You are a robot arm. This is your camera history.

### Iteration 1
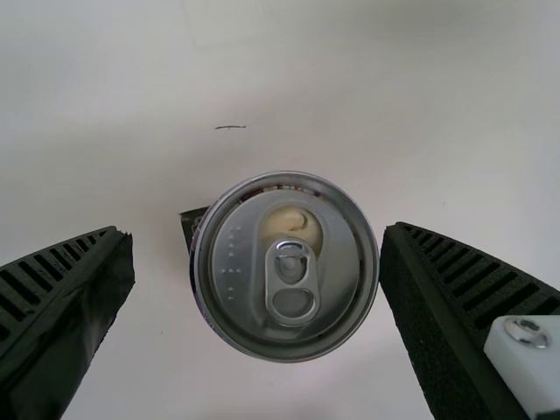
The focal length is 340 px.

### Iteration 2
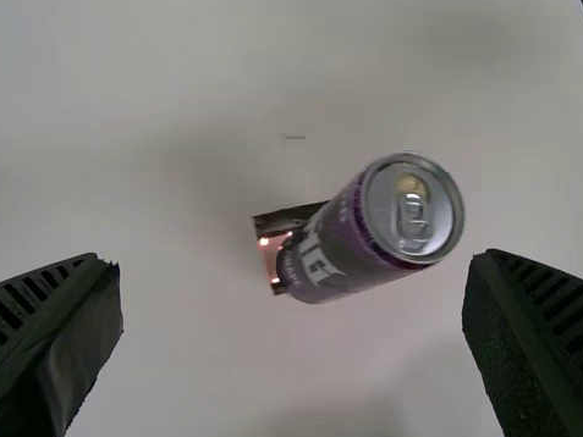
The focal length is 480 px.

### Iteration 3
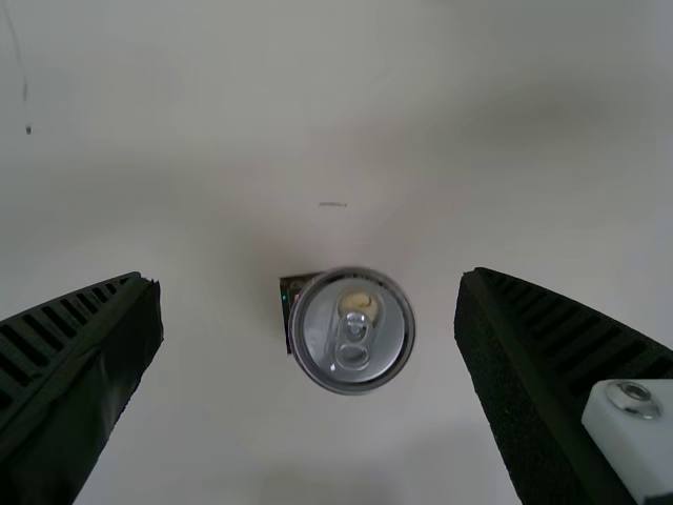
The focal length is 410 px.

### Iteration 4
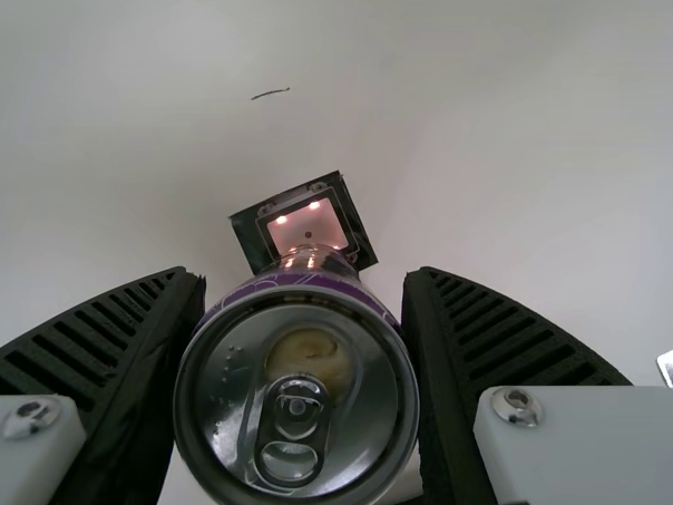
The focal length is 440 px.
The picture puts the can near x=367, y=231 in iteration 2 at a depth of 0.215 m.
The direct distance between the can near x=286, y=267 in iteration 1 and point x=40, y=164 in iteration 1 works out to 0.214 m.
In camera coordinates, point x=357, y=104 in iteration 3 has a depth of 0.369 m.
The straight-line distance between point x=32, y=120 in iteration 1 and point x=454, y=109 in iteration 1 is 0.335 m.
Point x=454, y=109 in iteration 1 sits 0.302 m from the camera.
